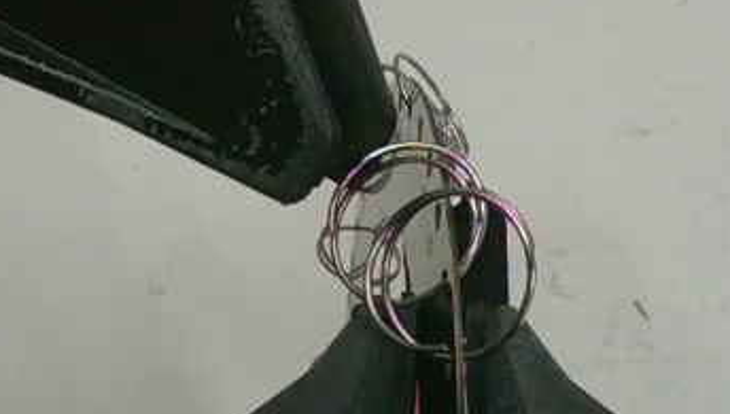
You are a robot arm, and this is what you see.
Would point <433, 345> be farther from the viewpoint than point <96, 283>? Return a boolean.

false

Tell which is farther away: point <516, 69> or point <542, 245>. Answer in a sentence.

Comparing point <516, 69> with point <542, 245>, the object at greater depth is point <516, 69>.

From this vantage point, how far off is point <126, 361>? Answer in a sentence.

Seen from the camera, point <126, 361> lies at a depth of 42.7 cm.

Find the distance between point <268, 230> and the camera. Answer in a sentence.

Point <268, 230> has a depth from the camera of 47.5 cm.

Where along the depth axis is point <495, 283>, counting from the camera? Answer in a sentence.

The camera is separated from point <495, 283> by 13.1 cm.

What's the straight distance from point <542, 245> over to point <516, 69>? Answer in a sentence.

In the real scene, point <542, 245> and point <516, 69> are separated by 13.9 cm, point to point.

